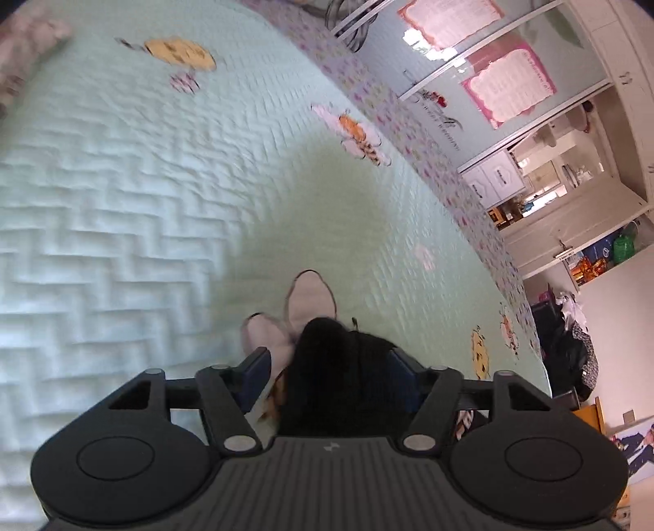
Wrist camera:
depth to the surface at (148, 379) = 83 mm
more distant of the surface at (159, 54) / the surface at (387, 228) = the surface at (387, 228)
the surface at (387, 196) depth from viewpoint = 429 mm
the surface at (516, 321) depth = 796 mm
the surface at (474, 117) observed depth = 1768 mm
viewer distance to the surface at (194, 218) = 183 mm
